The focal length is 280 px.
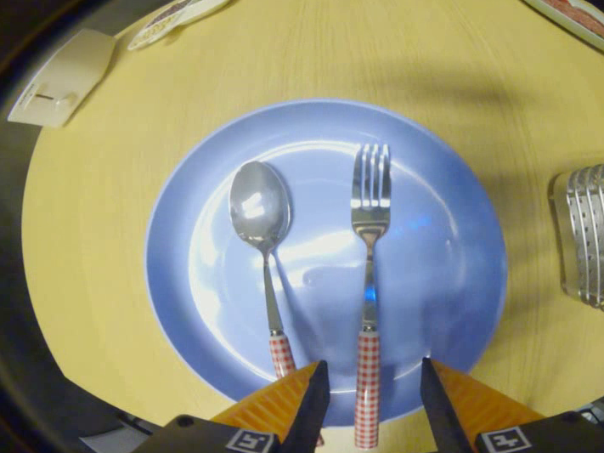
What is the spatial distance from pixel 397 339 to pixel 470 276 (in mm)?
57

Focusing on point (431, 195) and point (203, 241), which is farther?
point (203, 241)

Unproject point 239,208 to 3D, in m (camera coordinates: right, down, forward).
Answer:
(-0.036, -0.012, 0.159)

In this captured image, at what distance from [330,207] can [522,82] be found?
183mm

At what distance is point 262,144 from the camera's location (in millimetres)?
149

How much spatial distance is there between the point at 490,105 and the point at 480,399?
0.646 feet

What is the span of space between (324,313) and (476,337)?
8.4 cm

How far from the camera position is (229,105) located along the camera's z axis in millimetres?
182

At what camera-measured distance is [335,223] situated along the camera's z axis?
149 mm

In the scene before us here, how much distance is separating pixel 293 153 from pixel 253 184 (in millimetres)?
29

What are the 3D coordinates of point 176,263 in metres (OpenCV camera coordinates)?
(-0.081, 0.023, 0.162)

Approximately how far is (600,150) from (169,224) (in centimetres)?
31.2

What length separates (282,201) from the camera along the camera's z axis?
152 millimetres

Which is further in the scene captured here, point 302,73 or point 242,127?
point 302,73

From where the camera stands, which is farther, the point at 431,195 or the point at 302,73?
the point at 302,73

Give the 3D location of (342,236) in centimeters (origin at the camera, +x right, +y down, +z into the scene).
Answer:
(2.2, 0.6, 14.7)

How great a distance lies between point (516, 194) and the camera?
0.132 metres

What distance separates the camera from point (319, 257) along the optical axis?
150mm

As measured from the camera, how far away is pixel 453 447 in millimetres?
52

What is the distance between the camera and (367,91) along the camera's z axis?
0.159 meters

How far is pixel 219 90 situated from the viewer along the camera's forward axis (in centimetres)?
18.7
